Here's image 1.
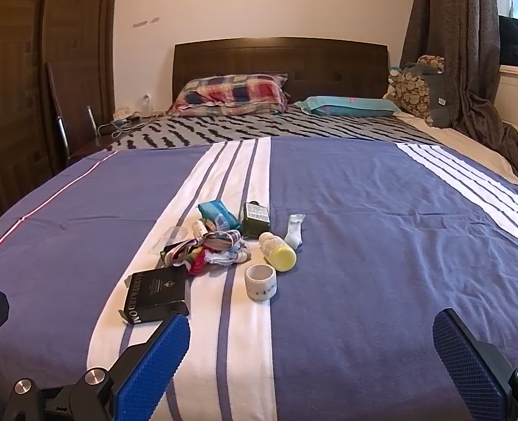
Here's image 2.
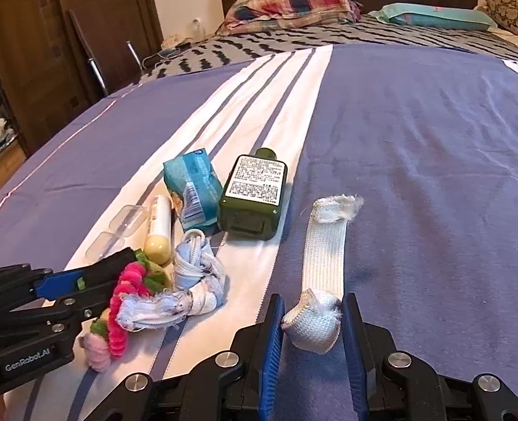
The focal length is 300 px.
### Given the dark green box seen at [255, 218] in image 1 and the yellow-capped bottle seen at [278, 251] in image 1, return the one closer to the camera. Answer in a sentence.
Between the yellow-capped bottle seen at [278, 251] in image 1 and the dark green box seen at [255, 218] in image 1, the nearer to the camera turns out to be the yellow-capped bottle.

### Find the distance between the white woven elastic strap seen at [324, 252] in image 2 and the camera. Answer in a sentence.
The white woven elastic strap seen at [324, 252] in image 2 appears at a camera distance of 13.9 cm.

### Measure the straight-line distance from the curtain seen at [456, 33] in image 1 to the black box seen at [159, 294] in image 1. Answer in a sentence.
Measured in 3D, the distance from the curtain seen at [456, 33] in image 1 to the black box seen at [159, 294] in image 1 is 175.7 cm.

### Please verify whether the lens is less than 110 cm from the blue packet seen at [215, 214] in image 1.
yep

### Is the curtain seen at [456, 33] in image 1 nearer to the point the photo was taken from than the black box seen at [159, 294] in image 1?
nope

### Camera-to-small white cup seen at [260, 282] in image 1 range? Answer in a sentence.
Seen from the camera, the small white cup seen at [260, 282] in image 1 lies at a depth of 30.3 cm.

